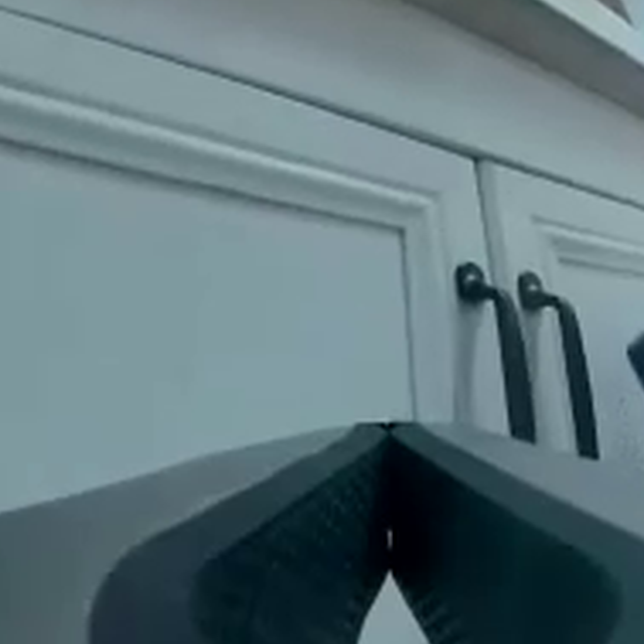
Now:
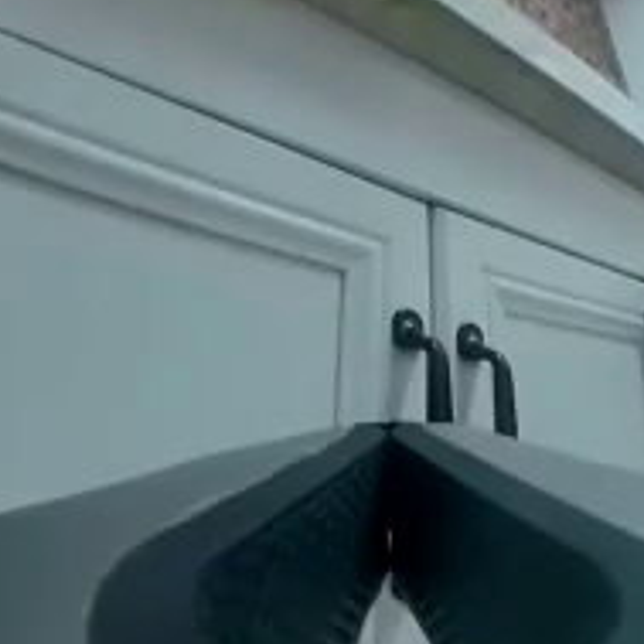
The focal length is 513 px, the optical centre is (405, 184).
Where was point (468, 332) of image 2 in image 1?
[527, 281]
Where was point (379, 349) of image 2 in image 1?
[445, 302]
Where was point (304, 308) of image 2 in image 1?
[367, 268]
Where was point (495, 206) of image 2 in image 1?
[539, 156]
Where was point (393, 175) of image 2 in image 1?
[438, 132]
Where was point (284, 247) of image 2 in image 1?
[342, 209]
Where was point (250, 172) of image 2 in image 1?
[300, 138]
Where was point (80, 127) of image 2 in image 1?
[127, 107]
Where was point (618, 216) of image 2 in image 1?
out of view
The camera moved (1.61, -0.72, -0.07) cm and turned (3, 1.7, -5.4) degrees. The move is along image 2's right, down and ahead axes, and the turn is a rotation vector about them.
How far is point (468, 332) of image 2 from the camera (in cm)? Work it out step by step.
Same point in image 1: (527, 281)
Lens distortion: small
With the camera's turn undone = (527, 281) rotated by (-3, -1.7, 5.4) degrees = (501, 319)
Disparity in x = 501 - 468 = 33 px
Pixels from centre = 501 - 405 = 96 px
Depth = (focal length × move right - pixels from centre × move ahead) / disparity = (513 × 1.61 - 96 × (-0.07)) / 33 = (825.93 - (-6.72)) / 33 = 832.65 / 33 = 25.2 cm
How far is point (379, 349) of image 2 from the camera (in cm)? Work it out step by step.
Same point in image 1: (445, 302)
Lens distortion: small
With the camera's turn undone = (445, 302) rotated by (-3, -1.7, 5.4) degrees = (417, 333)
Disparity in x = 417 - 379 = 38 px
Pixels from centre = 417 - 405 = 12 px
Depth = (focal length × move right - pixels from centre × move ahead) / disparity = (513 × 1.61 - 12 × (-0.07)) / 38 = (825.93 - (-0.84)) / 38 = 826.77 / 38 = 21.8 cm
